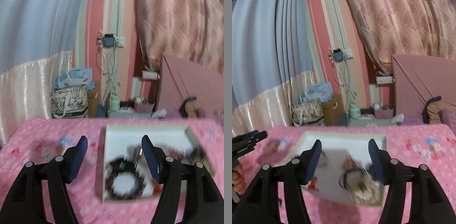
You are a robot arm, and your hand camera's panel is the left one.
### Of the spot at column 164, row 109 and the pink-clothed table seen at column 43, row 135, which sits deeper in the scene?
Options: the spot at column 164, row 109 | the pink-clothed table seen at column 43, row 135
the spot at column 164, row 109

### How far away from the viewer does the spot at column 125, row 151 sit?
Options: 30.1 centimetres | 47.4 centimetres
30.1 centimetres

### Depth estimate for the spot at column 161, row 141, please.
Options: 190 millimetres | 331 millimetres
331 millimetres

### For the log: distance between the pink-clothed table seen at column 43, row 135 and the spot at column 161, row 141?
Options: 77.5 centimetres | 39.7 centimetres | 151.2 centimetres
39.7 centimetres

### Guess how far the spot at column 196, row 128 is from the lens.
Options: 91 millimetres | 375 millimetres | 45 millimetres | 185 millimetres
375 millimetres

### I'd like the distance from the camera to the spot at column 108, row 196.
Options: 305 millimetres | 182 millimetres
182 millimetres

